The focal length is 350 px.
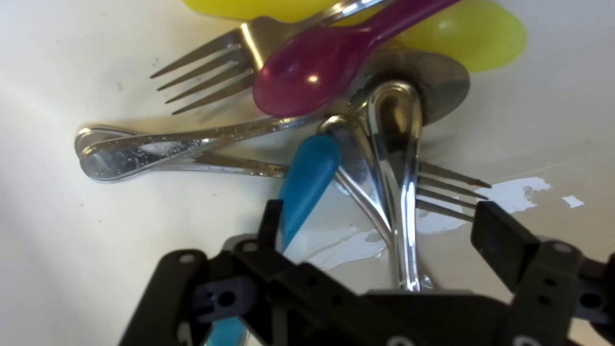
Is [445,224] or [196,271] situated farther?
[445,224]

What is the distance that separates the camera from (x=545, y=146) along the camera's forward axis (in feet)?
0.60

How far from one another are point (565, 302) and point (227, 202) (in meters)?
0.16

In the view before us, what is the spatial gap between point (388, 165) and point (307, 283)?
0.10 m

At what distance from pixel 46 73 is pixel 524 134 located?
24.9cm

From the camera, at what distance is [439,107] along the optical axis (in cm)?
17.1

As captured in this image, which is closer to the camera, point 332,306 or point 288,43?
point 332,306

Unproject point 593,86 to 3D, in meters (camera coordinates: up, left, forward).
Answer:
(0.043, -0.139, 0.173)

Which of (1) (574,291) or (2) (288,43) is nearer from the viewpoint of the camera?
(1) (574,291)

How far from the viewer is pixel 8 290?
177 millimetres

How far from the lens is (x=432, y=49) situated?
0.551 feet

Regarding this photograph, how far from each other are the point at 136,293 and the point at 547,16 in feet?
0.89

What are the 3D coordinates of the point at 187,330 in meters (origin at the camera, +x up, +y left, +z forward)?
(-0.038, 0.030, 0.085)

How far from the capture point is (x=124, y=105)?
0.18 metres

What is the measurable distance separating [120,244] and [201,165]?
0.07m

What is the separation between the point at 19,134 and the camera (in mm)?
189

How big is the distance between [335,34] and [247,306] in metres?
0.12

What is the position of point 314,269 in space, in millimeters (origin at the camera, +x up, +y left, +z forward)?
(-26, -1, 97)

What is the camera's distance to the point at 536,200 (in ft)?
0.64

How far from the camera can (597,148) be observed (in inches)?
7.21

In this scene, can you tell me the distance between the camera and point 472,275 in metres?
0.21

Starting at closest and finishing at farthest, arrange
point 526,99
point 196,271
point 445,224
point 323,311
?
point 323,311 < point 196,271 < point 526,99 < point 445,224

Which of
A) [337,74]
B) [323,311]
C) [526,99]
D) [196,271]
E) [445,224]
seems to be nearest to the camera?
[323,311]
